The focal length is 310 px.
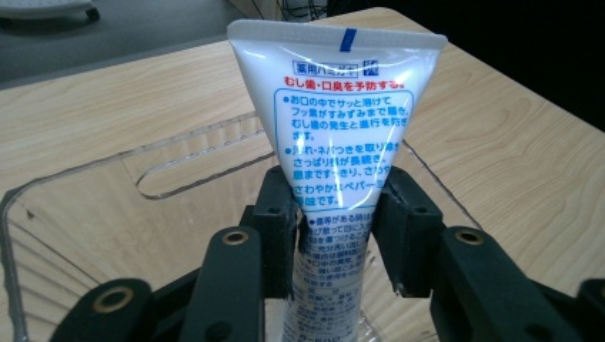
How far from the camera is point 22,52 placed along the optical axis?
4.153ft

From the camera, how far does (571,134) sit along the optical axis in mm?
300

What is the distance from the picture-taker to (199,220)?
20.3 cm

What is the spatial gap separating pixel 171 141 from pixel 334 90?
194 millimetres

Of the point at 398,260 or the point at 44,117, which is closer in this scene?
the point at 398,260

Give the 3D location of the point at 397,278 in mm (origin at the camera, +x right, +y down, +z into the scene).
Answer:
(24, 28, 79)

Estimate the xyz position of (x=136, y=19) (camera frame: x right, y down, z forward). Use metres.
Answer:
(-0.826, -0.756, 1.525)

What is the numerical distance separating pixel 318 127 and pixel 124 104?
243 mm

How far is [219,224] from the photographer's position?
20.2 centimetres

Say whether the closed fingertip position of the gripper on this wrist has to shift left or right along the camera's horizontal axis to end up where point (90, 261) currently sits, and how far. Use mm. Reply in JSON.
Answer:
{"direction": "left", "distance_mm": 133}

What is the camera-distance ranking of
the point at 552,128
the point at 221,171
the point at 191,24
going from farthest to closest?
the point at 191,24
the point at 552,128
the point at 221,171

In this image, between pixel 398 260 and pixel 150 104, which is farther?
pixel 150 104

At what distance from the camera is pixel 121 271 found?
177mm

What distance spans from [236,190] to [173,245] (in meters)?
0.06

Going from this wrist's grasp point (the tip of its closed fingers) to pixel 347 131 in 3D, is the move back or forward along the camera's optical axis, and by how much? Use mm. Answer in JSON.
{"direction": "back", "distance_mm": 27}

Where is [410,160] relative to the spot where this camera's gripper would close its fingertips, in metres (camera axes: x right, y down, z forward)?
(0.079, -0.011, 0.144)

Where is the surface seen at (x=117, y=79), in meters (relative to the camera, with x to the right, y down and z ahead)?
(-0.171, -0.085, 0.284)

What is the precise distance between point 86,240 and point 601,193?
0.38 m

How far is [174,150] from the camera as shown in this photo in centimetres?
23.8

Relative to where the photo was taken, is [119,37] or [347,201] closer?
[347,201]

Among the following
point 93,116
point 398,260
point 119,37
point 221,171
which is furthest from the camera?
point 119,37

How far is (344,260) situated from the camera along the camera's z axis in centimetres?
8.7

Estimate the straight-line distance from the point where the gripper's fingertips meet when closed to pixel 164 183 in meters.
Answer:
0.15

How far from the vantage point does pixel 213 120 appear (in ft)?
0.86

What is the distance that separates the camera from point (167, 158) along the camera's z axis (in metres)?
0.23

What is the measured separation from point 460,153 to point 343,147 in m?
0.22
